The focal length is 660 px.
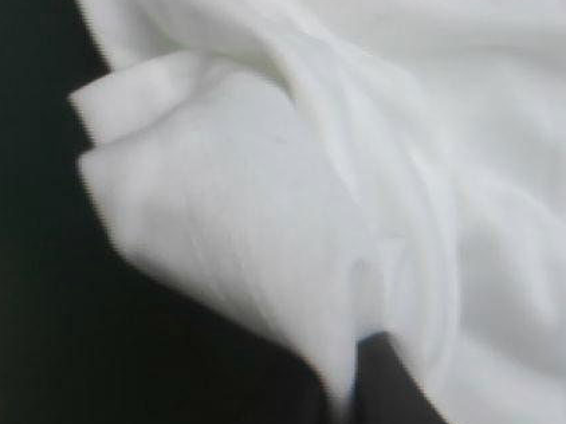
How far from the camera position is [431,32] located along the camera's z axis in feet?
0.632

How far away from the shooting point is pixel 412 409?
0.086 meters

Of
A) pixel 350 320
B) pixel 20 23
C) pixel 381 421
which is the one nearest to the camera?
pixel 381 421

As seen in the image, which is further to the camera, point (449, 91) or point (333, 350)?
point (449, 91)

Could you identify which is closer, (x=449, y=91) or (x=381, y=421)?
(x=381, y=421)

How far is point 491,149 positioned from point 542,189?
20mm

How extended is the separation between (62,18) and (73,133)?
0.033m

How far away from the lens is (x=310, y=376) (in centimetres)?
9.5

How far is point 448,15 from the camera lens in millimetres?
191

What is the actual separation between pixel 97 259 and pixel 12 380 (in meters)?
0.040

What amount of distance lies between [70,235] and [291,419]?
0.128 metres

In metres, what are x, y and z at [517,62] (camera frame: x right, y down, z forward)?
(0.072, -0.046, 0.198)

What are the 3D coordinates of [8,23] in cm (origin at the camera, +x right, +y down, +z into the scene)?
(-7.7, -5.3, 19.4)

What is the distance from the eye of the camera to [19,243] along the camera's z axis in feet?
0.637

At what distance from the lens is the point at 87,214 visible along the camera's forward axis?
7.70 inches

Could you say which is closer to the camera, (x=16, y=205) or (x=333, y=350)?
(x=333, y=350)

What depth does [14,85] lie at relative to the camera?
0.194 meters

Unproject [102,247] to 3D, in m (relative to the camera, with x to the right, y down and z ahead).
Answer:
(-0.051, 0.010, 0.196)

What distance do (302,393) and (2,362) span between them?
132 millimetres

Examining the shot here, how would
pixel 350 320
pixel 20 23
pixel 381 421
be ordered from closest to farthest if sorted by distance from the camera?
pixel 381 421, pixel 350 320, pixel 20 23

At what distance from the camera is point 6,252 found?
19.4 centimetres

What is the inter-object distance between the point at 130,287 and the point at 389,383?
11.9 centimetres

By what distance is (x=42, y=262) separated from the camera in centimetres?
19.5
